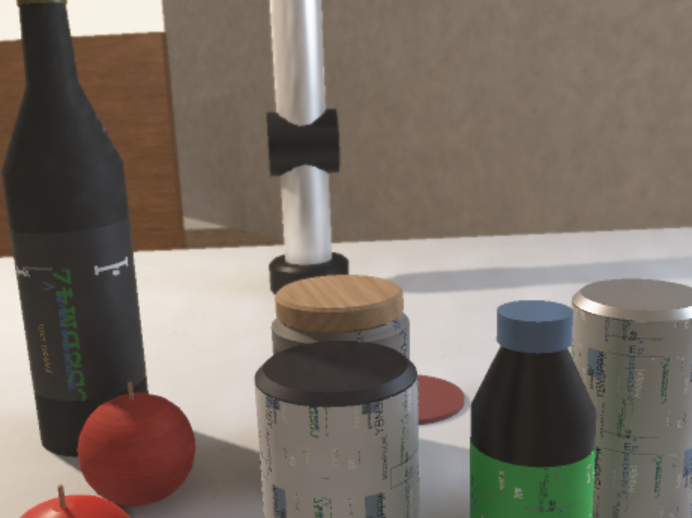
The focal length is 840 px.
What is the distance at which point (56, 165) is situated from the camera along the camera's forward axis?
0.498 metres

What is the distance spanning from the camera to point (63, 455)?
54.2cm

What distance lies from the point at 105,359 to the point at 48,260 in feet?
0.241

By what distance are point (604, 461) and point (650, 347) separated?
0.065 metres

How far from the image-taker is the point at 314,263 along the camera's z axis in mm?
886

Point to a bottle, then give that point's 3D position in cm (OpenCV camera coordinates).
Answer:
(532, 481), at (7.4, 8.9, 33.7)

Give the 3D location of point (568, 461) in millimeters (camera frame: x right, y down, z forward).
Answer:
(88, 80, 336)

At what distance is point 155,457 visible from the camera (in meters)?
0.452

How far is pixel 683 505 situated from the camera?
0.428 metres

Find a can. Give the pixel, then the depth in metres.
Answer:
(339, 476), 0.354 metres

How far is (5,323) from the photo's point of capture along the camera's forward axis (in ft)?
2.750

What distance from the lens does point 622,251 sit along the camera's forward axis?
3.394 ft

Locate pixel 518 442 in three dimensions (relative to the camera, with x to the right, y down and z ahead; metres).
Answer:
(0.068, 0.072, 0.334)

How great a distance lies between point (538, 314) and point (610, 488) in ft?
0.455

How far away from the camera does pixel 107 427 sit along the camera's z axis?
0.454 meters
